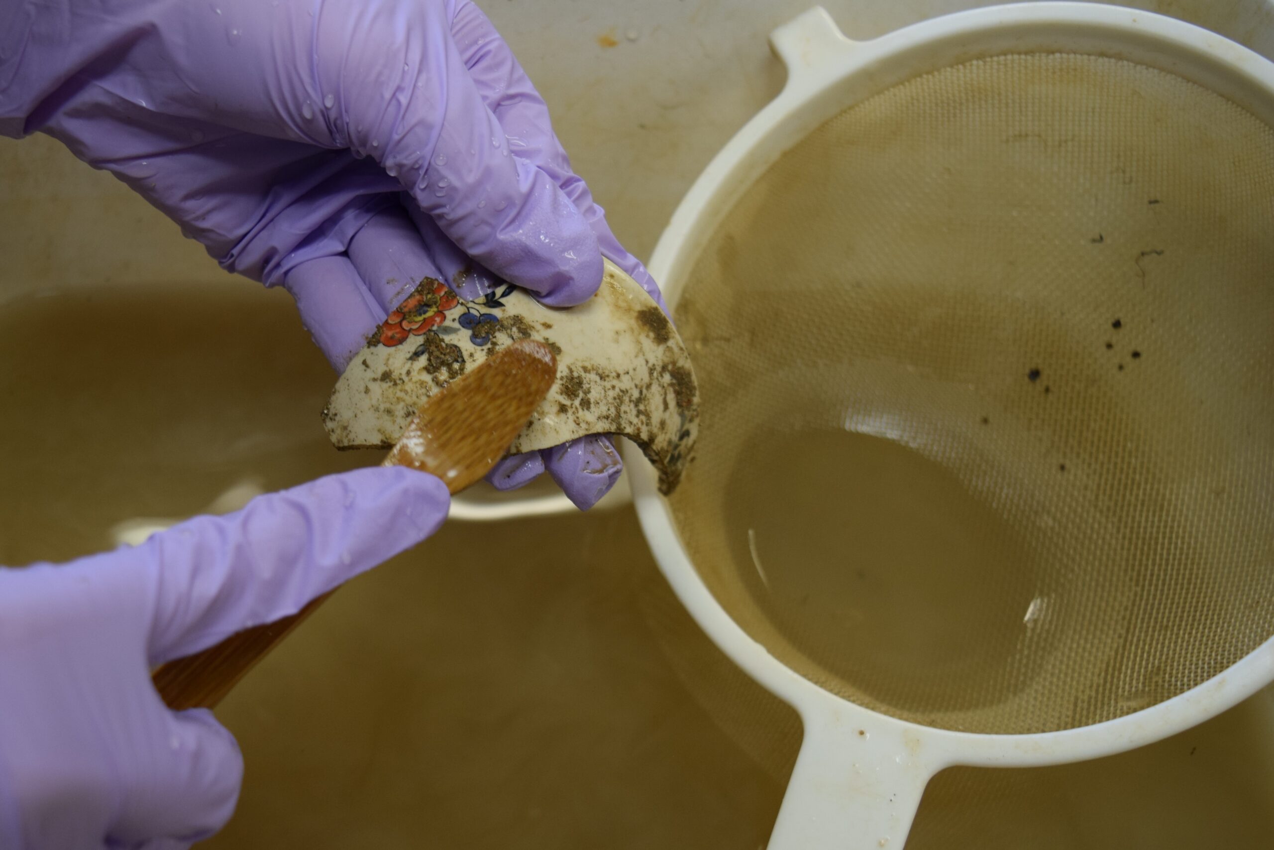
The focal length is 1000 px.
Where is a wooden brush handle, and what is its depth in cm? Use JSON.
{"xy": [426, 446], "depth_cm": 22.6}
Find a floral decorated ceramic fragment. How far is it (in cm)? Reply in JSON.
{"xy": [586, 389], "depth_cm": 24.3}
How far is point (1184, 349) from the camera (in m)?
0.294
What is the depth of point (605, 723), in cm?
32.3
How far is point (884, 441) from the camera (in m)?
0.328
